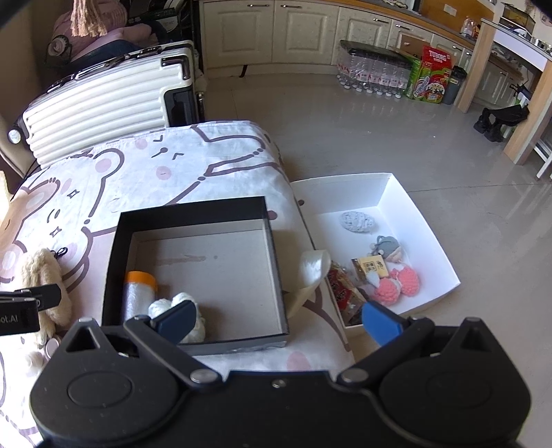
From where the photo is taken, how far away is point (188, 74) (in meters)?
0.450

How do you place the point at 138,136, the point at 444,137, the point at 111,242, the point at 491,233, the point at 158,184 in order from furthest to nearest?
1. the point at 444,137
2. the point at 491,233
3. the point at 138,136
4. the point at 158,184
5. the point at 111,242

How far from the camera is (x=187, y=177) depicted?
0.439 meters

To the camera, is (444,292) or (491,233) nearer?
(444,292)

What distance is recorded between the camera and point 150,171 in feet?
1.470

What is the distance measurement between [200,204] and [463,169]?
3.427ft

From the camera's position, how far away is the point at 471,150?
96.9 cm

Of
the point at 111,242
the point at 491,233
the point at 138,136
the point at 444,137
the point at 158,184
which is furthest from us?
the point at 444,137

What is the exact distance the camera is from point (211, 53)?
1047 millimetres

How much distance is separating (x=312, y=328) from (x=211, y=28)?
4.502ft

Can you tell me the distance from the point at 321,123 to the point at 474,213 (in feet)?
2.158

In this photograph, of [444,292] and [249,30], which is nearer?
[444,292]

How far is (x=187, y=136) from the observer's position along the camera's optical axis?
0.511 m

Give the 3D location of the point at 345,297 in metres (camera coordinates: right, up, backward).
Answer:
(0.105, -0.094, -0.407)

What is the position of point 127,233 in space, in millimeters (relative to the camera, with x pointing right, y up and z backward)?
(-212, 8, -312)

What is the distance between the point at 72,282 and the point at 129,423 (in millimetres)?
401

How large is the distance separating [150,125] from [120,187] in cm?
19.8

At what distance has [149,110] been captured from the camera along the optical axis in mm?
483

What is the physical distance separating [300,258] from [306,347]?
4.81 inches

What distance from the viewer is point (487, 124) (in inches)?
42.01

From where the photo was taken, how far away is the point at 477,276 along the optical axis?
21.74 inches

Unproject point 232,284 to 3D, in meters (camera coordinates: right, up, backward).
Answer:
(-0.063, -0.058, -0.327)
